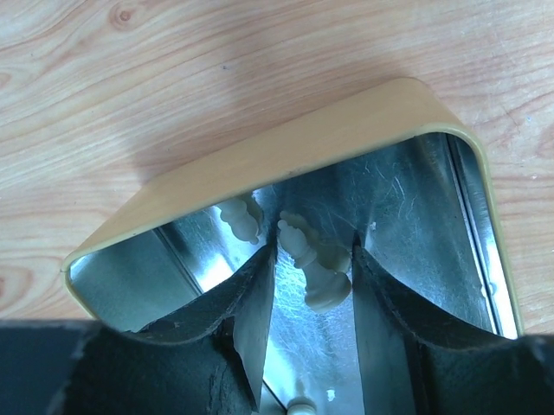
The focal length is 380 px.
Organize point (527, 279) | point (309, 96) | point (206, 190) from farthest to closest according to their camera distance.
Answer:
point (527, 279) → point (309, 96) → point (206, 190)

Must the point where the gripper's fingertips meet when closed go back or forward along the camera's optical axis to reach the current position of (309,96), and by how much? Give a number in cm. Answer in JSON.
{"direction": "back", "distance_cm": 2.5}

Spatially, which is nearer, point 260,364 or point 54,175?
point 260,364

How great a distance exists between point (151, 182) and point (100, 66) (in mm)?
42

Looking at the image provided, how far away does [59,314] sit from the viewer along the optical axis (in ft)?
0.64

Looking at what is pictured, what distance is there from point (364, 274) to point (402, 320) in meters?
0.04

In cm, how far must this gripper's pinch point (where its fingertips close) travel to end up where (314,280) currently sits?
1.1

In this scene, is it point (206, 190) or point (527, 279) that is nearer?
point (206, 190)

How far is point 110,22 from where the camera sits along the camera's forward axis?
0.12m

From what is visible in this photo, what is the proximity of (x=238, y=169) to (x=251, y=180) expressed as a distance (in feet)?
0.05

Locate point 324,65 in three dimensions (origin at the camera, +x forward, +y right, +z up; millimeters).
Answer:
(118, 15, 45)

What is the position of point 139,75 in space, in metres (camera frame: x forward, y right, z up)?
(0.129, -0.045, 0.044)

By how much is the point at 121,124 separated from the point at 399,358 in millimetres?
121

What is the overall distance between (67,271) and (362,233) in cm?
9.9

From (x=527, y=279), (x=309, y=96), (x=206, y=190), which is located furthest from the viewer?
(x=527, y=279)

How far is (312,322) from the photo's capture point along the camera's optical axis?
0.17 m

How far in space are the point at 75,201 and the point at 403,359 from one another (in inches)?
5.64

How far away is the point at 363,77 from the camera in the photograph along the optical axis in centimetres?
11.8

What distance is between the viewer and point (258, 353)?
0.10 m

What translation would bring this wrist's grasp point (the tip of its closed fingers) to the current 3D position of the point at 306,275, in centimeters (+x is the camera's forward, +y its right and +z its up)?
(0.4, -0.2, -0.9)

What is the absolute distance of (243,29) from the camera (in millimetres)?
117

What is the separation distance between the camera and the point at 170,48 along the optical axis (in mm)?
124

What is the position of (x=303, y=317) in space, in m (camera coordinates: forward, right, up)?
(0.169, 0.012, -0.050)

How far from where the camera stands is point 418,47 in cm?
11.1

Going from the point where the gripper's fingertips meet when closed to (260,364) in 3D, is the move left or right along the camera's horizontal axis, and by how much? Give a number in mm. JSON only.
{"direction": "left", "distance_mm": 19}

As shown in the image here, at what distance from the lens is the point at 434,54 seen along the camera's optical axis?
0.363 ft

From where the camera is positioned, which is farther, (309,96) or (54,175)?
(54,175)
